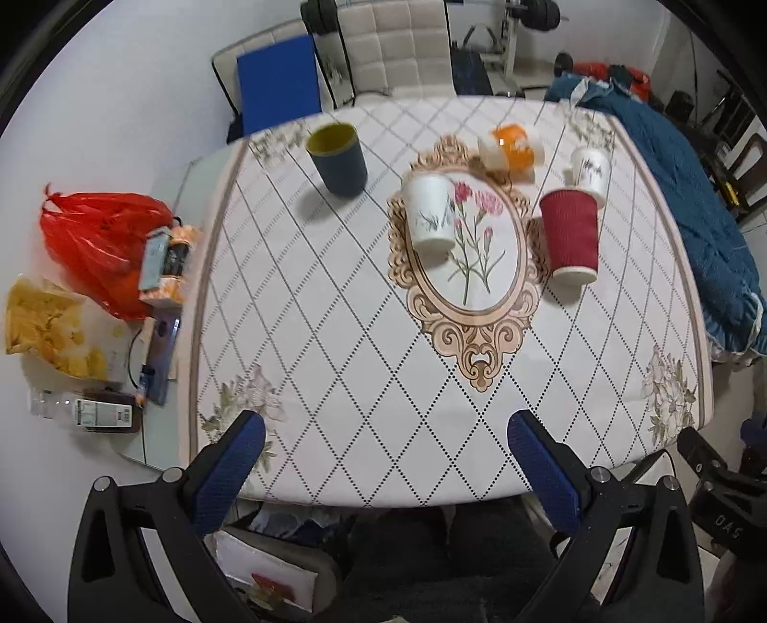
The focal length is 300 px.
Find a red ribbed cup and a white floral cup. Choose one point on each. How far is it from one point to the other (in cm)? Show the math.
Red ribbed cup: pixel (570, 234), depth ~ 29.6 cm
White floral cup: pixel (430, 213), depth ~ 33.0 cm
Offset in the image plane ~ 17.4 cm
Depth offset = 33.0 - 29.6 = 3.4 cm
Distance = sqrt(offset in the image plane**2 + depth offset**2) = sqrt(17.4**2 + 3.4**2) = 17.7 cm
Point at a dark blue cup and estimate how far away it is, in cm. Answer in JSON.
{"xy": [338, 157], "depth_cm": 33.3}
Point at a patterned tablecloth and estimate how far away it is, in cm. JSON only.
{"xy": [335, 364], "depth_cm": 36.4}
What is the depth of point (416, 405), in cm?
33.8
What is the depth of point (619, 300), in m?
0.327
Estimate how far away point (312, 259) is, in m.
0.405
